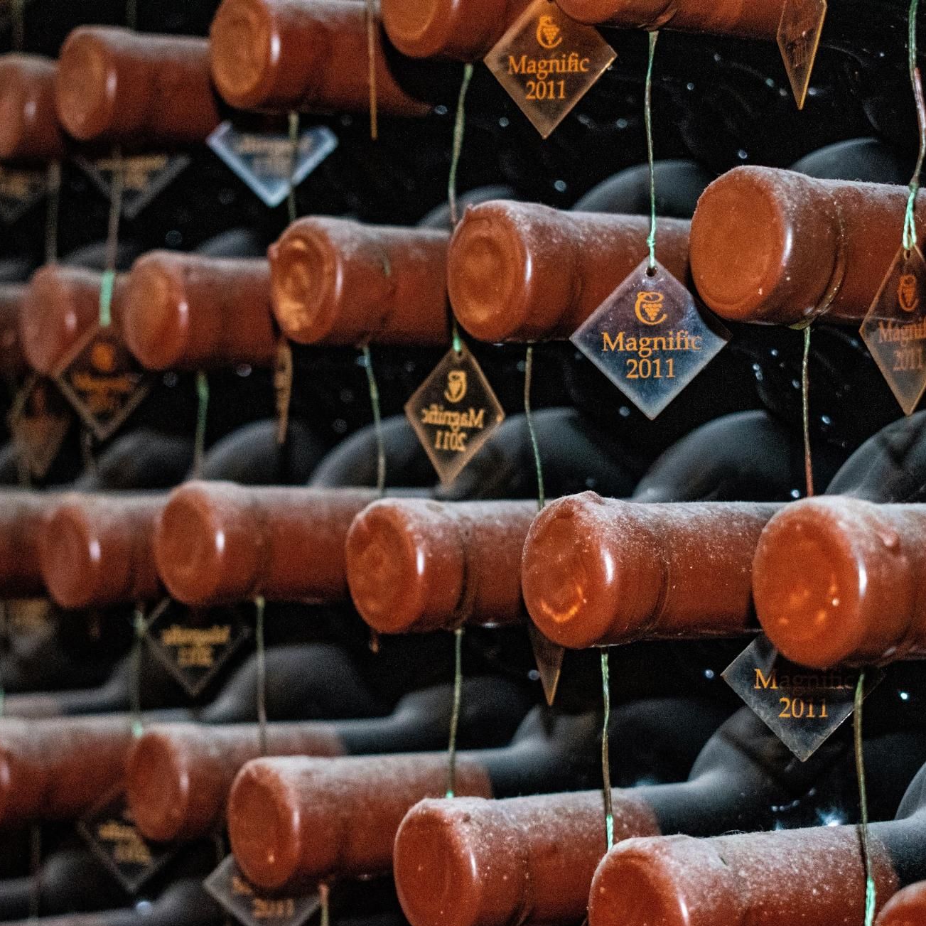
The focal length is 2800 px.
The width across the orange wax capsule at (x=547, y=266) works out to 3.0cm.
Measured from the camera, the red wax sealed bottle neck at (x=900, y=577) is 52.0cm away.
